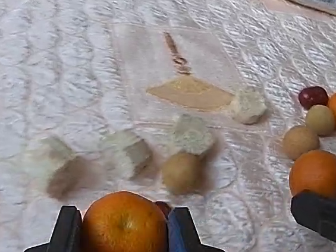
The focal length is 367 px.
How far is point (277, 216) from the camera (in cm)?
21.9
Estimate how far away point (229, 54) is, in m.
0.329
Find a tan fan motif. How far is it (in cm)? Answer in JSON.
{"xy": [189, 92], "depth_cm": 28.7}
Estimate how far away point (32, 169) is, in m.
0.202
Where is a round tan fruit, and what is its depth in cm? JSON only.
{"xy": [180, 172], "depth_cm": 21.5}
